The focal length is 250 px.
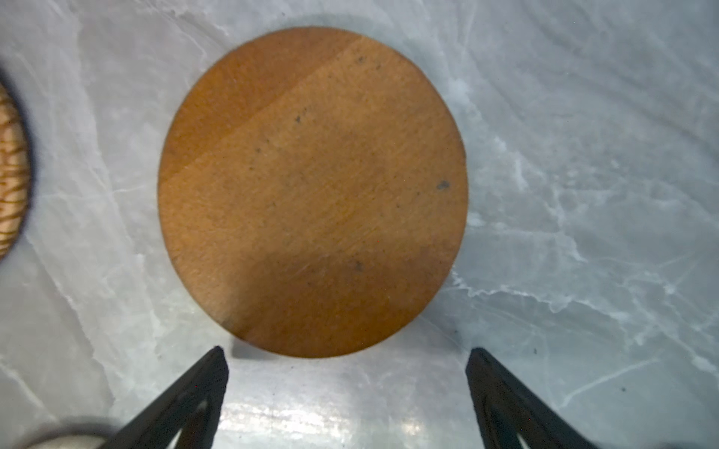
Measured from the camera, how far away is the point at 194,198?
0.297ft

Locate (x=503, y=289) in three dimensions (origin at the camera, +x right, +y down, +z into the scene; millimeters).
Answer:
(62, 28, 103)

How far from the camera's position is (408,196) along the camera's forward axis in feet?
0.30

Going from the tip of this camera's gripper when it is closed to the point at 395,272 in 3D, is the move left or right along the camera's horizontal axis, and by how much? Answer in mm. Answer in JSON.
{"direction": "right", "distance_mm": 17}

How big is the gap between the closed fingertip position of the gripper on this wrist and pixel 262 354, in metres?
0.04

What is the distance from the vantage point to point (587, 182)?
0.10 meters

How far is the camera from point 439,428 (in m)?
0.10

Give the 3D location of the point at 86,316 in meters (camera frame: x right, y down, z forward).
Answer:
(-0.107, 0.038, 0.102)

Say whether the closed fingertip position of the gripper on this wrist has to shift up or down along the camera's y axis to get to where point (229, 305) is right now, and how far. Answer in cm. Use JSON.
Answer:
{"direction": "up", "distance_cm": 2.0}

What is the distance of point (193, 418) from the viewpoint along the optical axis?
0.261 ft

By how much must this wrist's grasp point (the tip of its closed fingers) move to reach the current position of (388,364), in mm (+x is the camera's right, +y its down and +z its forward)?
(17, 6, 9)

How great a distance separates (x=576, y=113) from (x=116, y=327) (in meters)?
0.20

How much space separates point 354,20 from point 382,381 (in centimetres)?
13.6

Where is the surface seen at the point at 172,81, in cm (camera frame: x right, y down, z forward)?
(-6.9, -5.0, 9.8)

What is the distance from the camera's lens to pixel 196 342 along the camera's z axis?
103mm

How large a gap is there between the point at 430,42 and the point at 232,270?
4.35 inches

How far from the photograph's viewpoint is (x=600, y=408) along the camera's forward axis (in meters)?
0.10

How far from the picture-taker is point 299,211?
92 millimetres

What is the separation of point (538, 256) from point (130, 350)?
170mm

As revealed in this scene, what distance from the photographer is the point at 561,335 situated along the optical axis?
0.340ft

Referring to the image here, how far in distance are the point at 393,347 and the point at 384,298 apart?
0.084ft

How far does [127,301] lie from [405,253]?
0.11 m
